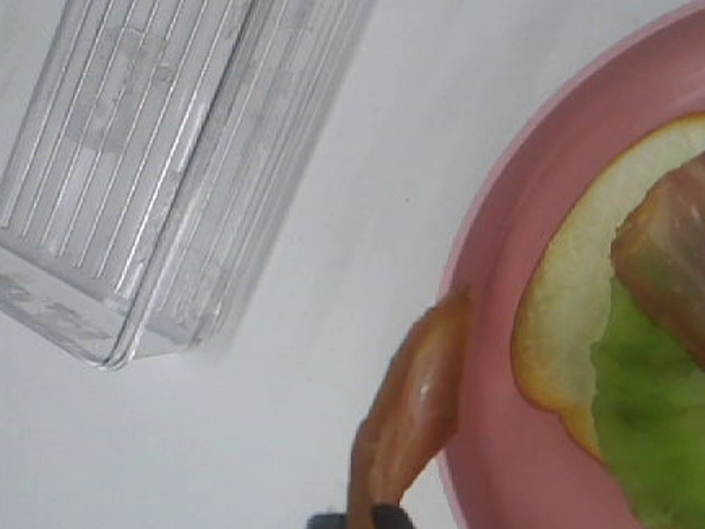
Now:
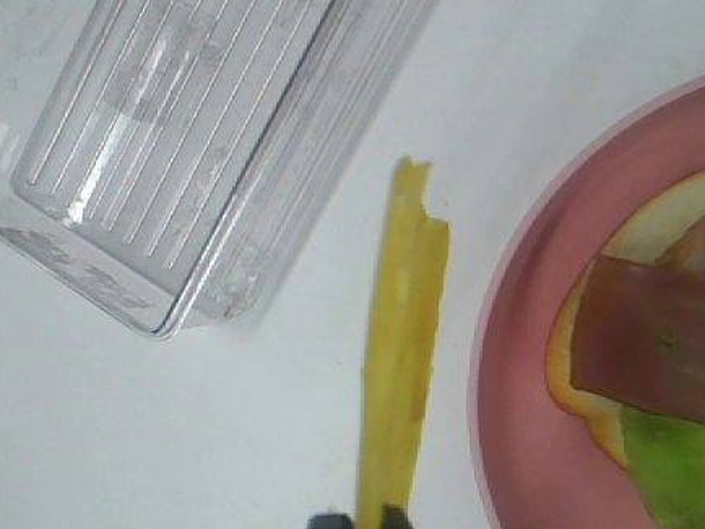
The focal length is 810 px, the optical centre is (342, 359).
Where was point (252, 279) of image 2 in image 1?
[218, 302]
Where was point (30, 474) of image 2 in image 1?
[20, 519]
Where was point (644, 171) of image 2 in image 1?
[600, 139]
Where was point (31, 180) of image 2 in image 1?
[3, 224]
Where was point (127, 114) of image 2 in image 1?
[89, 147]
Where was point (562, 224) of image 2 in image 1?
[520, 206]
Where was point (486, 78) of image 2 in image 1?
[434, 64]
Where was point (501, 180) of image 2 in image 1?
[458, 169]
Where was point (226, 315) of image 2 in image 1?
[194, 341]
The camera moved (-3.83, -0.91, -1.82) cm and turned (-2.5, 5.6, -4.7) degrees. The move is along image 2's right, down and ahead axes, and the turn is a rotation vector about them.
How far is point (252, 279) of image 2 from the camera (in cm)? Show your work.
In image 1: (218, 302)
Lens distortion: small
With the camera's turn undone = (218, 302) rotated by (2.5, -5.6, 4.7) degrees = (142, 251)
Parallax in x = 142 - 252 = -110 px
Pixels from centre = 142 - 342 = -200 px
Depth = (focal length * move right - pixels from centre * move ahead) / parallax = (810 * (-3.83) - (-200) * (-1.82)) / (-110) = (-3102.3 - 364) / (-110) = -3466.3 / (-110) = 31.5 cm
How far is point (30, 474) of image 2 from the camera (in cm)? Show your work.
In image 1: (20, 519)
Lens distortion: small
With the camera's turn undone = (20, 519) rotated by (2.5, -5.6, 4.7) degrees = (-84, 458)
Parallax in x = -84 - 30 = -114 px
Pixels from centre = -84 - 342 = -426 px
Depth = (focal length * move right - pixels from centre * move ahead) / parallax = (810 * (-3.83) - (-426) * (-1.82)) / (-114) = (-3102.3 - 775.32) / (-114) = -3877.62 / (-114) = 34.0 cm
